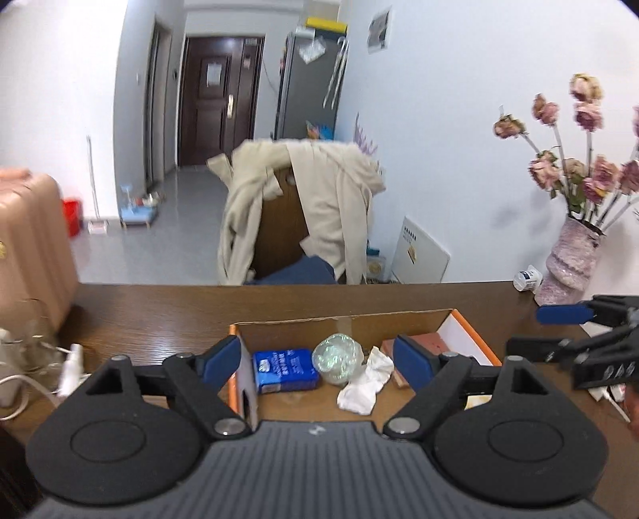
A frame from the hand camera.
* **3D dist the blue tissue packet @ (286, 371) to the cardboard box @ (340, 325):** 93 mm
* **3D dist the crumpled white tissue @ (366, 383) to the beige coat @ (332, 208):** 728 mm
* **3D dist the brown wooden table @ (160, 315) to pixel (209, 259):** 1672 mm
